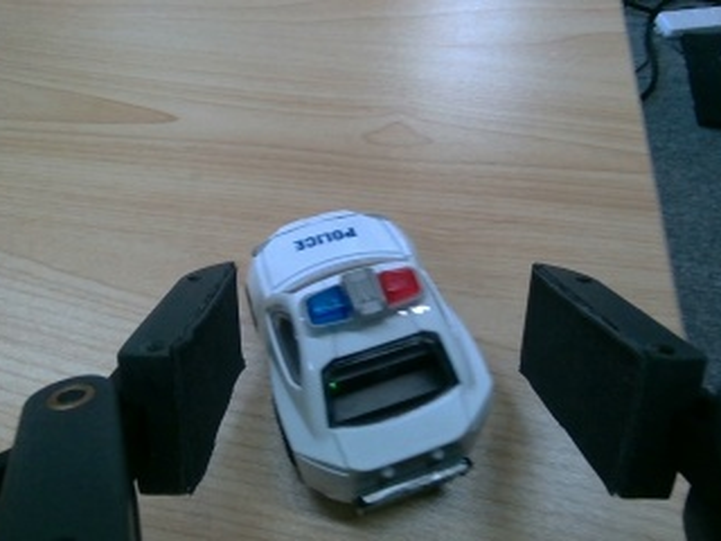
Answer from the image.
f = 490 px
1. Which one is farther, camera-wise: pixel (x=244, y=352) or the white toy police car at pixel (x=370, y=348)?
pixel (x=244, y=352)
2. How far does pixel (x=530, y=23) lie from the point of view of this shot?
19 cm
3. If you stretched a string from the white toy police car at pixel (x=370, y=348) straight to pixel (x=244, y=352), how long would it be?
4 cm
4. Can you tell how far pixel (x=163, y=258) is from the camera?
13 cm
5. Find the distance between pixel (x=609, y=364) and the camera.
7 cm
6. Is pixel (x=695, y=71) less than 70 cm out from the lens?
nope
